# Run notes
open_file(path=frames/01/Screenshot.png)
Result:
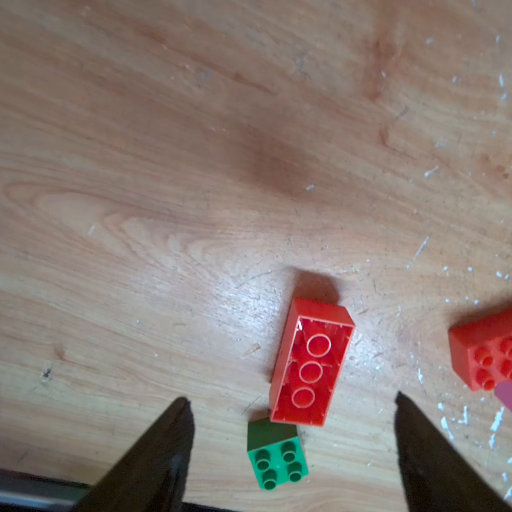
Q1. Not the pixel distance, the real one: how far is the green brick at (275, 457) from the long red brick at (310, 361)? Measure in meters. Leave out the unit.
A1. 0.07

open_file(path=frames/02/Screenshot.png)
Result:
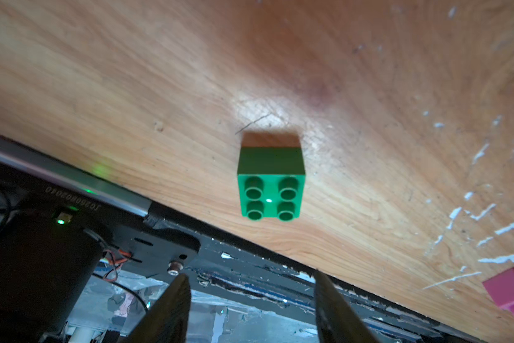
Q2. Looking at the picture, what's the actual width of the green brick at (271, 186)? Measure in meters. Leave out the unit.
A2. 0.03

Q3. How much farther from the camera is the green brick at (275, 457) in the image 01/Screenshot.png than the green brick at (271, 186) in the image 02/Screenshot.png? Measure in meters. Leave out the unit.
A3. 0.08

